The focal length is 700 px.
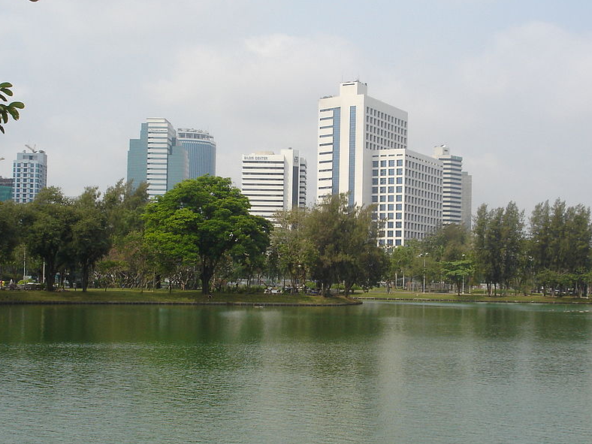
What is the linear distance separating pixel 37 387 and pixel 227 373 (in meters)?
6.52

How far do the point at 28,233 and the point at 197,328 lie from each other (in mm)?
30525

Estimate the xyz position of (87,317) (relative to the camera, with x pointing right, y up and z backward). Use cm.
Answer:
(-1511, -694, -5123)

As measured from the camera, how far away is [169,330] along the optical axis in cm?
4179

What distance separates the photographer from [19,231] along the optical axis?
217 feet

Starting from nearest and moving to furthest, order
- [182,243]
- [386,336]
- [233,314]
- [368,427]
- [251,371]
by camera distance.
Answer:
[368,427]
[251,371]
[386,336]
[233,314]
[182,243]

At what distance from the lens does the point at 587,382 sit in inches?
969

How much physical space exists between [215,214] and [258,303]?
431 inches

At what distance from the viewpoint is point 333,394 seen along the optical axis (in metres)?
21.3

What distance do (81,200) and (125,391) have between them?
6279 centimetres

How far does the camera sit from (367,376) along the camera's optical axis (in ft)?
81.8

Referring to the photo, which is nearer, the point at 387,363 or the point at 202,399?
the point at 202,399

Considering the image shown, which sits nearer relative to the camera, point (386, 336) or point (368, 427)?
point (368, 427)

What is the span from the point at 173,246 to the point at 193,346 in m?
38.8

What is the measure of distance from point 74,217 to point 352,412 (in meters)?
55.7

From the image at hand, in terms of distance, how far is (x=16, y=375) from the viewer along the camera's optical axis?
23.4 m

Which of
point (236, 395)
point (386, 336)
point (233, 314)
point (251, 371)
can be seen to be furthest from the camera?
point (233, 314)

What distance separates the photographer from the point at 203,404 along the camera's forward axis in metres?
19.2

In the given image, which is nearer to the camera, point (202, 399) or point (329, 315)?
point (202, 399)

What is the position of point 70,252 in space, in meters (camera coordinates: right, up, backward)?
(-21.74, -3.01, -68.55)

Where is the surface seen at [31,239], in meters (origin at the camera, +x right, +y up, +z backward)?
(-24.65, -1.64, -66.34)

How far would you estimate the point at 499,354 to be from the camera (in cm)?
3283

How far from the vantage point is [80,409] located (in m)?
18.4
